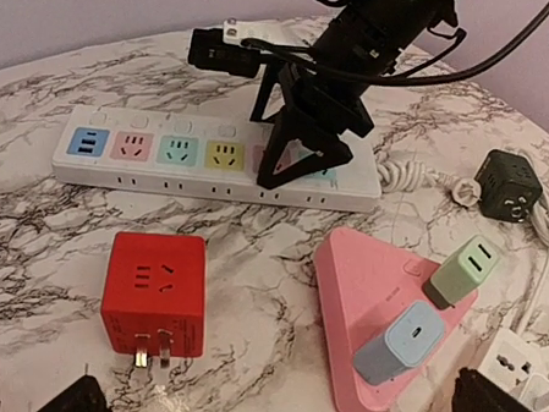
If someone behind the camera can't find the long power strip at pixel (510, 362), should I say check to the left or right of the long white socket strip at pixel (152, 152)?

right

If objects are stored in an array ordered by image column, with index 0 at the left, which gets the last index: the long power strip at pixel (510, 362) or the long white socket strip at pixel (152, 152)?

the long power strip

